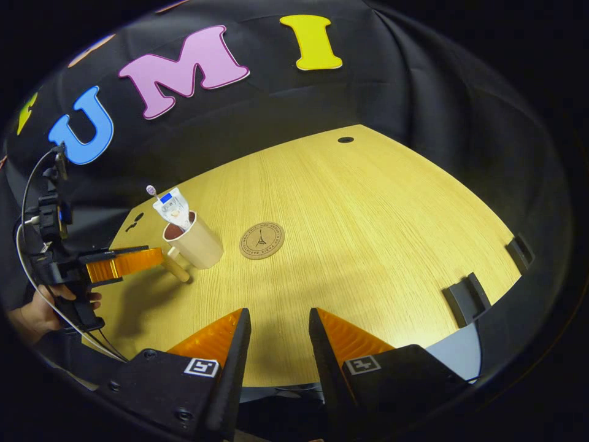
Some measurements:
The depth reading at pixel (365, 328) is twenty-one centimetres.
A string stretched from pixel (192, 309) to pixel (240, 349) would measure twenty-seven centimetres.
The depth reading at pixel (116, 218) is sixty-six centimetres.
